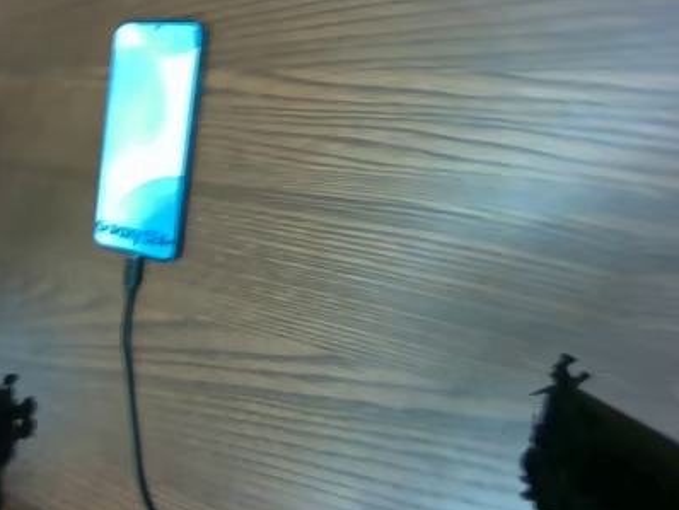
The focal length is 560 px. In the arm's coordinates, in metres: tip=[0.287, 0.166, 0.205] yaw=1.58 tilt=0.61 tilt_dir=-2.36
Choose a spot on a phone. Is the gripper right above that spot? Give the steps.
Phone: at (156, 67)
Going straight down, the gripper lands at: (463, 274)
Error right in the image ≈ -0.197 m
Error up in the image ≈ 0.126 m
Image right, in the arm's axes = (cos(yaw), sin(yaw)) = (cos(1.58), sin(1.58)) = (-0.009, 1.000)
Image up, in the arm's axes = (-sin(yaw), cos(yaw)) = (-1.000, -0.009)
Move = error right × image right + error up × image up = -0.197 × (-0.009, 1.000) + 0.126 × (-1.000, -0.009) = (-0.124, -0.198) m
Target = tip + move = (0.287, 0.166) + (-0.124, -0.198) = (0.163, -0.032) m
Length of the move = √((-0.124)² + (-0.198)²) = 0.234 m
Lined up (within 0.02 m)? 0.234 ≥ 0.02, so no
